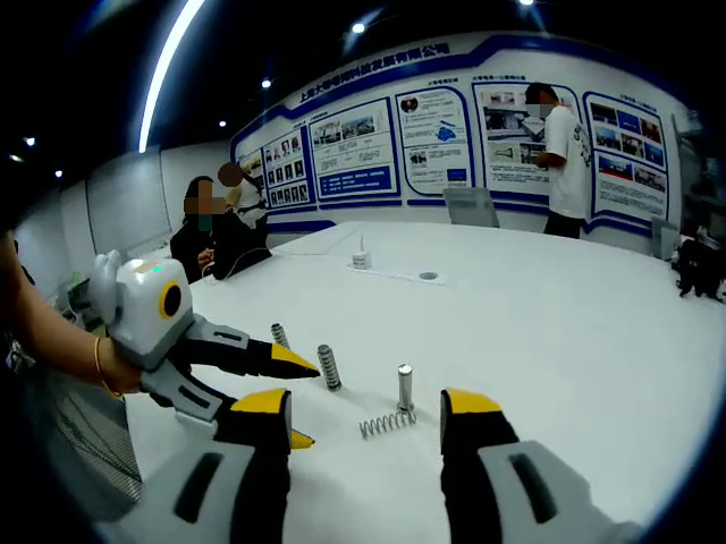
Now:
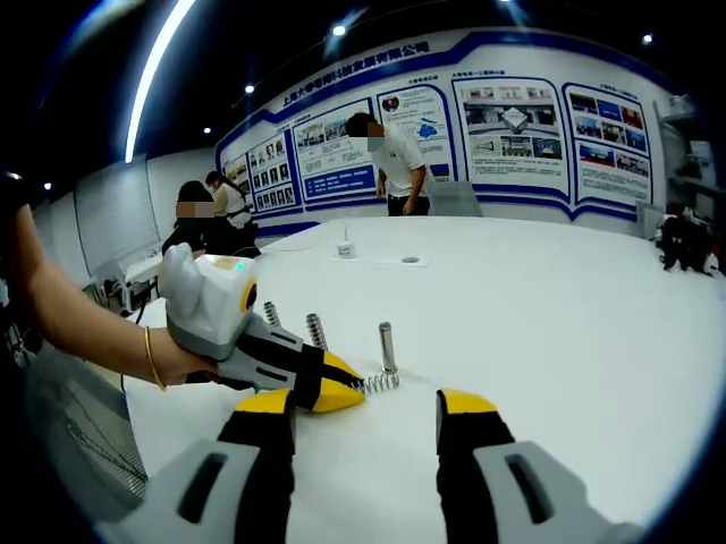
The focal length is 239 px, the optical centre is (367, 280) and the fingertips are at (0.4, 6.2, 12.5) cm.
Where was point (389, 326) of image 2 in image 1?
[409, 370]
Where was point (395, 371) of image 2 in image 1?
[411, 409]
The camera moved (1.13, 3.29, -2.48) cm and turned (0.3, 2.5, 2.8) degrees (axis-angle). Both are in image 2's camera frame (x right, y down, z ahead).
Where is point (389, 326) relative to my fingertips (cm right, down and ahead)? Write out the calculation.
In image 1: (409, 370)
Lens distortion: too large to triangulate
Depth ≈ 21.7 cm
Right of the camera ≈ 2.1 cm
Down from the camera ≈ 4.3 cm
From the fingertips = (right, down, depth) - fingertips = (2.1, 4.3, 21.7) - (0.4, 6.2, 12.5) = (1.7, -1.9, 9.2) cm
If I closed now, would that point be between the fingertips? no
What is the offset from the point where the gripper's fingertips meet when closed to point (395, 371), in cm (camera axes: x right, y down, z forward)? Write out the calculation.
In image 1: (411, 409)
Lens distortion: too large to triangulate
Depth ≈ 23.6 cm
Right of the camera ≈ 2.9 cm
Down from the camera ≈ 9.5 cm
From the fingertips = (right, down, depth) - fingertips = (2.9, 9.5, 23.6) - (0.4, 6.2, 12.5) = (2.5, 3.3, 11.1) cm
If I closed now, would that point be between the fingertips? no
